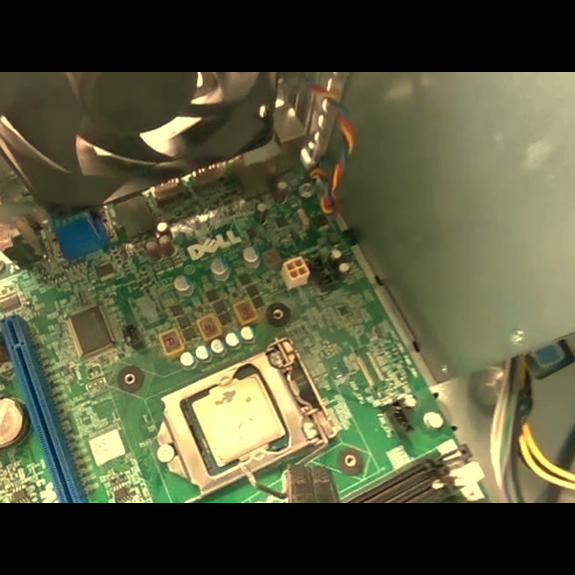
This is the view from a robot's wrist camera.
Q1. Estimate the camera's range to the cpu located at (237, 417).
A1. Roughly 0.200 m

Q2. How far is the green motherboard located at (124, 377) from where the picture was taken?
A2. Roughly 0.207 m

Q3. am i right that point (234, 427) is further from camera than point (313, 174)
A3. No

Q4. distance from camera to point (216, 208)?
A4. Roughly 0.241 m

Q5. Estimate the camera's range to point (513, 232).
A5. Roughly 0.144 m

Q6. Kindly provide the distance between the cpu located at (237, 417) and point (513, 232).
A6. Roughly 0.131 m

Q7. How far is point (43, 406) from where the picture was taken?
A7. Roughly 0.191 m

